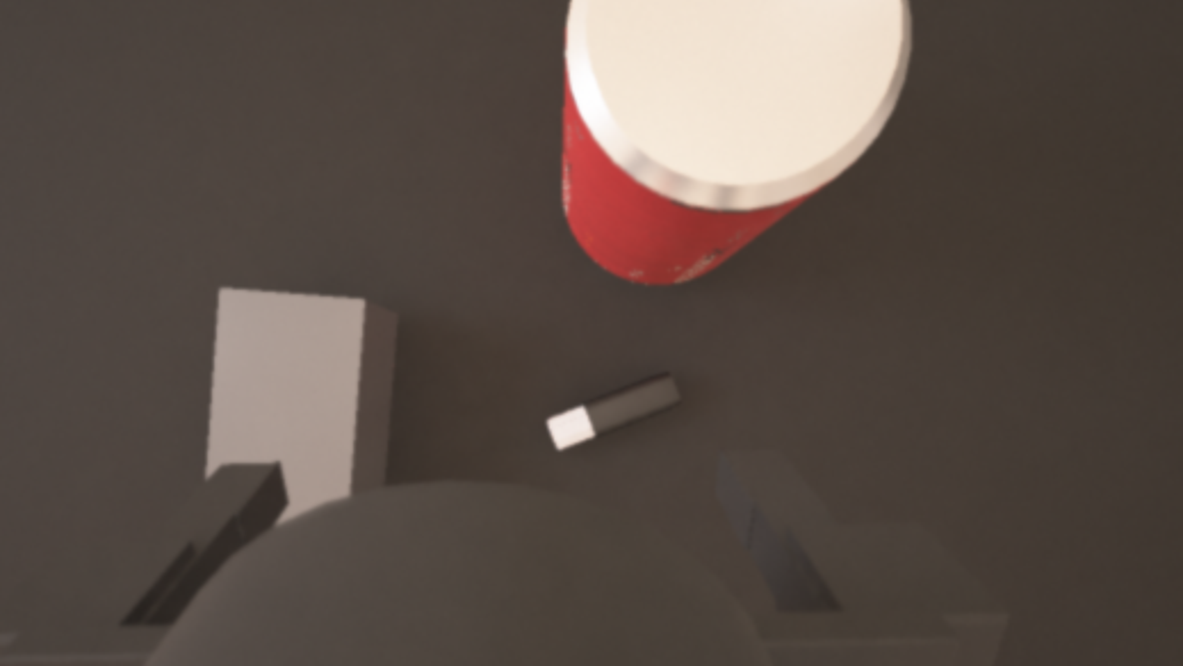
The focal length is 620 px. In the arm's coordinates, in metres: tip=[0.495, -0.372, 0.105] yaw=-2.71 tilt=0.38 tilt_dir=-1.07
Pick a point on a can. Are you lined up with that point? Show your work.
Can: pixel (723, 67)
Going straight down, the gripper lands at: (524, 437)
Gap right in the picture ≈ 0.051 m
Gap up in the picture ≈ 0.088 m
Picture right, in the arm's axes = (cos(yaw), sin(yaw)) = (cos(-2.71), sin(-2.71)) = (-0.908, -0.418)
Picture up, in the arm's axes = (-sin(yaw), cos(yaw)) = (0.418, -0.908)
Move = gap right × picture right + gap up × picture up = 0.051 × (-0.908, -0.418) + 0.088 × (0.418, -0.908) = (-0.010, -0.101) m
Goal = tip + move = (0.495, -0.372) + (-0.010, -0.101) = (0.485, -0.473) m
Distance to move = √((-0.010)² + (-0.101)²) = 0.101 m
Lined up (within 0.02 m)? 0.101 ≥ 0.02, so no
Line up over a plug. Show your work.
Plug: pixel (616, 409)
Going straight down, the gripper lands at: (524, 437)
Gap right in the picture ≈ 0.036 m
Gap up in the picture ≈ 0.011 m
Picture right, in the arm's axes = (cos(yaw), sin(yaw)) = (cos(-2.71), sin(-2.71)) = (-0.908, -0.418)
Picture up, in the arm's axes = (-sin(yaw), cos(yaw)) = (0.418, -0.908)
Move = gap right × picture right + gap up × picture up = 0.036 × (-0.908, -0.418) + 0.011 × (0.418, -0.908) = (-0.028, -0.025) m
Goal = tip + move = (0.495, -0.372) + (-0.028, -0.025) = (0.467, -0.397) m
Distance to move = √((-0.028)² + (-0.025)²) = 0.038 m
Already lined up (within 0.02 m)? 0.038 ≥ 0.02, so no
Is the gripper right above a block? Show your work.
Block: pixel (304, 391)
Going straight down, the gripper lands at: (524, 437)
Gap right in the picture ≈ -0.070 m
Gap up in the picture ≈ 0.021 m
Picture right, in the arm's axes = (cos(yaw), sin(yaw)) = (cos(-2.71), sin(-2.71)) = (-0.908, -0.418)
Picture up, in the arm's axes = (-sin(yaw), cos(yaw)) = (0.418, -0.908)
Move = gap right × picture right + gap up × picture up = -0.070 × (-0.908, -0.418) + 0.021 × (0.418, -0.908) = (0.072, 0.010) m
Goal = tip + move = (0.495, -0.372) + (0.072, 0.010) = (0.567, -0.362) m
Distance to move = √(0.072² + 0.010²) = 0.073 m
Lined up (within 0.02 m)? 0.073 ≥ 0.02, so no
